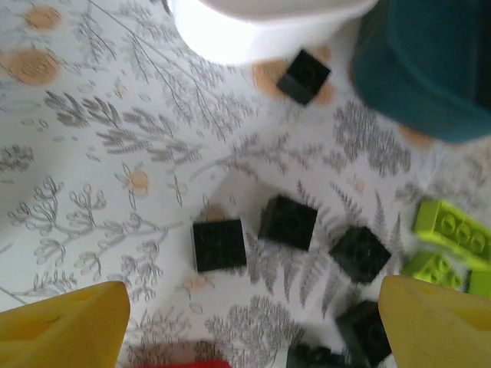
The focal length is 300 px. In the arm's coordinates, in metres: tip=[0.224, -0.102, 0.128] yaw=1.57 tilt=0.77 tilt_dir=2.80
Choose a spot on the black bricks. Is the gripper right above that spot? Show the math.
Black bricks: pixel (219, 244)
Going straight down, the gripper lands at: (200, 279)
Error right in the picture ~ 0.009 m
Error up in the picture ~ 0.022 m
Picture right, in the arm's axes = (cos(yaw), sin(yaw)) = (cos(1.57), sin(1.57)) = (0.001, 1.000)
Picture up, in the arm's axes = (-sin(yaw), cos(yaw)) = (-1.000, 0.001)
Move = error right * picture right + error up * picture up = 0.009 * (0.001, 1.000) + 0.022 * (-1.000, 0.001) = (-0.022, 0.009) m
Goal = tip + move = (0.224, -0.102) + (-0.022, 0.009) = (0.202, -0.093) m
Length of the move = sqrt((-0.022)**2 + 0.009**2) = 0.024 m
Lined up (within 0.02 m)? 0.024 >= 0.02, so no
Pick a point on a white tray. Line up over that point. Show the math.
White tray: pixel (261, 31)
Going straight down, the gripper lands at: (200, 279)
Error right in the picture ~ 0.027 m
Error up in the picture ~ 0.154 m
Picture right, in the arm's axes = (cos(yaw), sin(yaw)) = (cos(1.57), sin(1.57)) = (0.001, 1.000)
Picture up, in the arm's axes = (-sin(yaw), cos(yaw)) = (-1.000, 0.001)
Move = error right * picture right + error up * picture up = 0.027 * (0.001, 1.000) + 0.154 * (-1.000, 0.001) = (-0.154, 0.027) m
Goal = tip + move = (0.224, -0.102) + (-0.154, 0.027) = (0.070, -0.075) m
Length of the move = sqrt((-0.154)**2 + 0.027**2) = 0.156 m
Lined up to begin with (within 0.02 m)? 0.156 >= 0.02, so no
